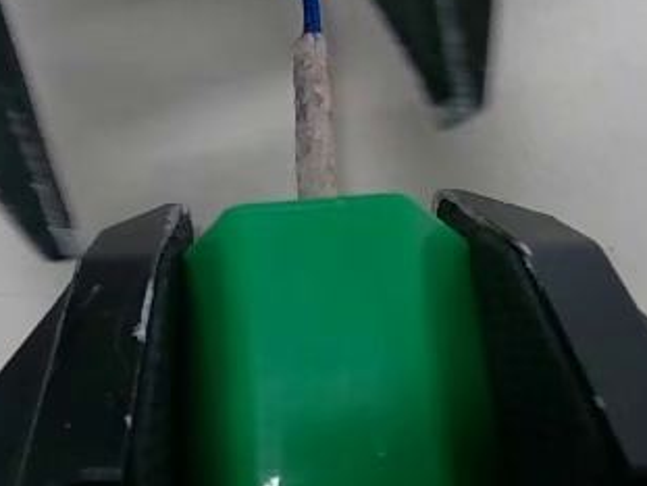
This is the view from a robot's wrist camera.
Please compute the straight-line distance between pixel [568, 347] and the green block at [331, 368]. Give it in mm. Use a full sentence.
Answer: The estimated distance from the green block at [331, 368] to pixel [568, 347] is 19 mm.
Please compute the straight-line distance between pixel [248, 368] and pixel [225, 447]. Give it in mm. Use a full sentence.
Answer: The estimated distance from pixel [225, 447] to pixel [248, 368] is 7 mm.
Please compute the straight-line distance between pixel [323, 52] and pixel [261, 77]. Give it in mm. Use a full sentence.
Answer: The estimated distance from pixel [261, 77] to pixel [323, 52] is 9 mm.
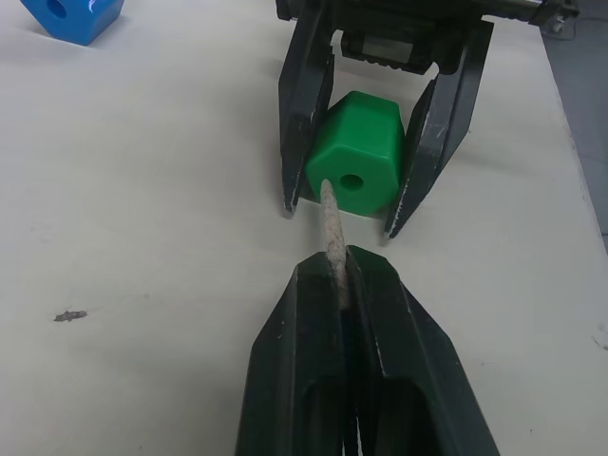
Please compute the straight-line distance between pixel [275, 228] and the green block at [356, 165]. Give it in mm. Use a full sentence.
Answer: The estimated distance from the green block at [356, 165] to pixel [275, 228] is 34 mm.
Please compute the straight-line distance between pixel [54, 291] and pixel [421, 68]. Give it in mm. Use a full sentence.
Answer: The estimated distance from pixel [421, 68] to pixel [54, 291] is 147 mm.
Please compute the straight-line distance between pixel [345, 192] and pixel [358, 188]. Give it in mm. Use a full sentence.
Answer: The estimated distance from pixel [358, 188] to pixel [345, 192] is 5 mm.
